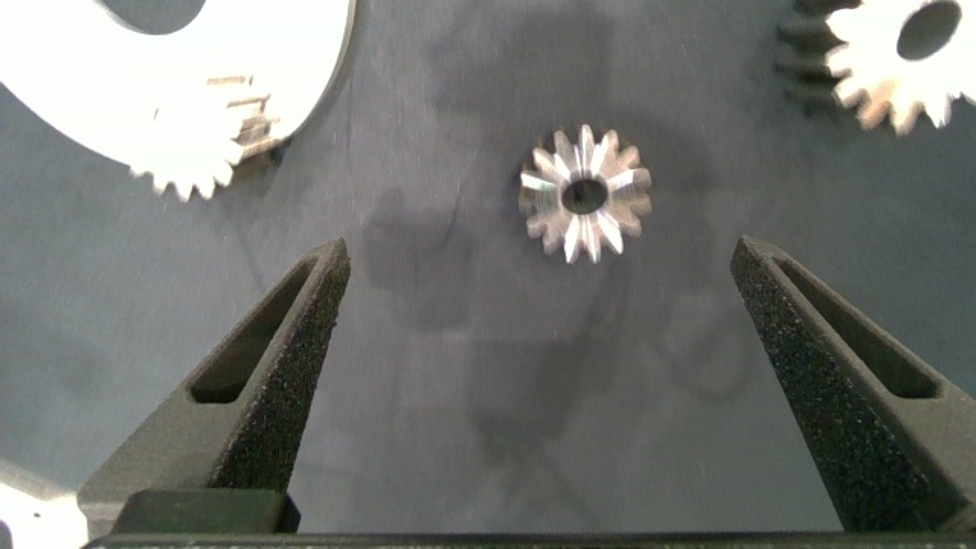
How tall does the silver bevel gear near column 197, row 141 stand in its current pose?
3.5 centimetres.
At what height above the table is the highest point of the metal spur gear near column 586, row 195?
2.5 centimetres.
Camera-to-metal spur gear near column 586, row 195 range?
16.3 centimetres.
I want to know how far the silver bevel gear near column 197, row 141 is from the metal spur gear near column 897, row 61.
20.3 centimetres.
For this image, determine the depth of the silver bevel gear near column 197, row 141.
15.2 centimetres.
